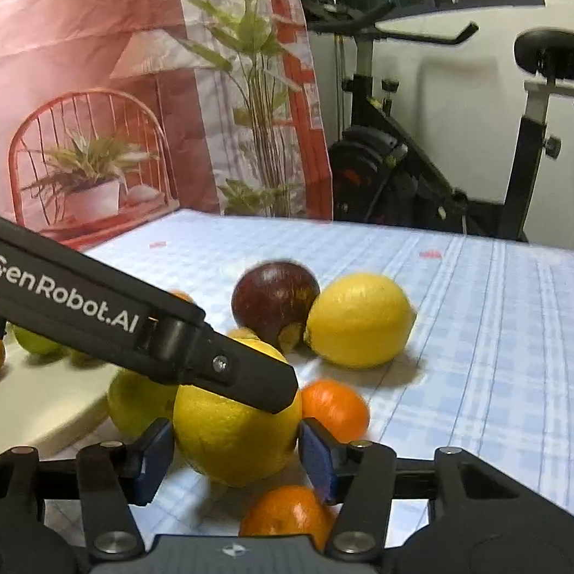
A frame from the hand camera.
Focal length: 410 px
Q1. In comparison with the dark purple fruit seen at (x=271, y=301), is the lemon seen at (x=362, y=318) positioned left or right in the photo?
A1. right

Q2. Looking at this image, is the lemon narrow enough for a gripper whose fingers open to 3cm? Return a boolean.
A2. False

